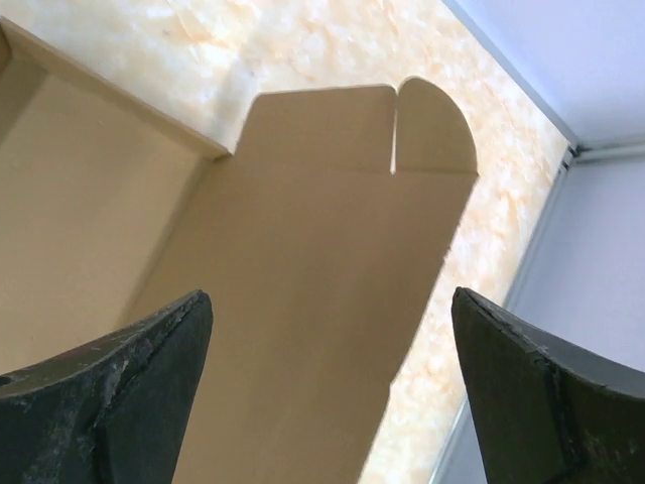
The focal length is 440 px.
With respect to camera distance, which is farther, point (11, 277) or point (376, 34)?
point (376, 34)

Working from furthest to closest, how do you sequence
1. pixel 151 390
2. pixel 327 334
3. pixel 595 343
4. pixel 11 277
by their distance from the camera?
pixel 595 343
pixel 11 277
pixel 327 334
pixel 151 390

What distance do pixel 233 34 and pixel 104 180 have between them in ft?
0.637

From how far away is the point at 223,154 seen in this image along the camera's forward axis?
40.5 cm

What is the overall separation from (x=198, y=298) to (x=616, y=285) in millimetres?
635

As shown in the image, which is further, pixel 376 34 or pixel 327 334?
pixel 376 34

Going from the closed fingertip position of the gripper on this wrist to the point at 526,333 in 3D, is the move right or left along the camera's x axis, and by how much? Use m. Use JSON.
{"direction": "right", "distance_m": 0.046}

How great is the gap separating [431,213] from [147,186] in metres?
0.298

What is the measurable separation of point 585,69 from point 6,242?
706 mm

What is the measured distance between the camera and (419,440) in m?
0.579

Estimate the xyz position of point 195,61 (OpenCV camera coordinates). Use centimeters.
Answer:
(-12.5, -17.8, 43.5)

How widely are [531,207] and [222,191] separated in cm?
49.0

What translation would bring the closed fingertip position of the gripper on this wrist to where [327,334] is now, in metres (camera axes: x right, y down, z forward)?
(-0.002, 0.029, 0.092)

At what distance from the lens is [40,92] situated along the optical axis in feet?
1.253

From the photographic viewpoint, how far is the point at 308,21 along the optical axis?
484 mm

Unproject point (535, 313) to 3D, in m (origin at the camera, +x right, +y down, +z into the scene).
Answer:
(0.336, 0.112, 0.664)

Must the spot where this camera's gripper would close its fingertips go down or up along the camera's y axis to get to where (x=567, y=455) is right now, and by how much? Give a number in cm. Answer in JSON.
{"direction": "down", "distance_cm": 1.7}

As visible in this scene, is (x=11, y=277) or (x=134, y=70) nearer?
(x=11, y=277)

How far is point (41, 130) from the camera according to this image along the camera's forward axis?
0.384 meters

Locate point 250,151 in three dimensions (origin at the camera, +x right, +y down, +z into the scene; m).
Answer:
(-0.060, -0.076, 0.373)

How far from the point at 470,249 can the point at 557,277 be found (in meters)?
0.183

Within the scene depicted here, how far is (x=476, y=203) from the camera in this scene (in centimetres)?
60.3

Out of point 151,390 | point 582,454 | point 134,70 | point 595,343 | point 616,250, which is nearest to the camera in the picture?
point 582,454

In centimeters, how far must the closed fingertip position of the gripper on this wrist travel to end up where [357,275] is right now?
9.6

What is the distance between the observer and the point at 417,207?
0.772ft

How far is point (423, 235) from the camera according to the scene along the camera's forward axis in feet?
0.735

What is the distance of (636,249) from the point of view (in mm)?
584
